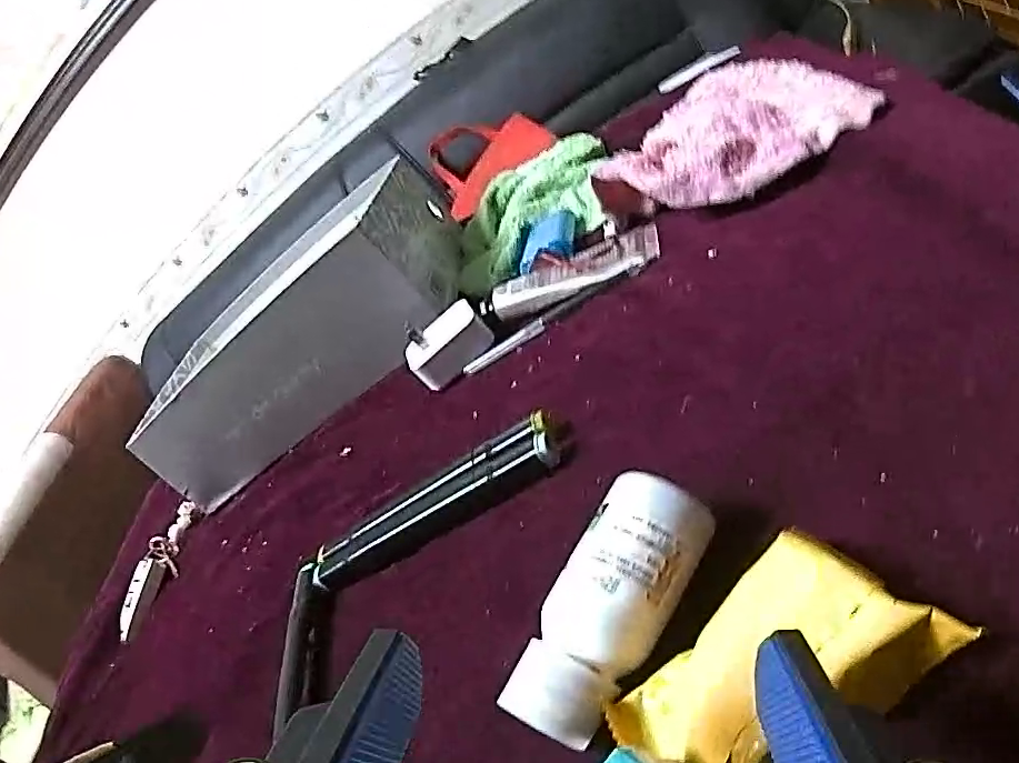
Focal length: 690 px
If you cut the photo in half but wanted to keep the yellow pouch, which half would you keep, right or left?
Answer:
right
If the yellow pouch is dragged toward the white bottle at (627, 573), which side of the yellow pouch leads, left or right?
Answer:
left
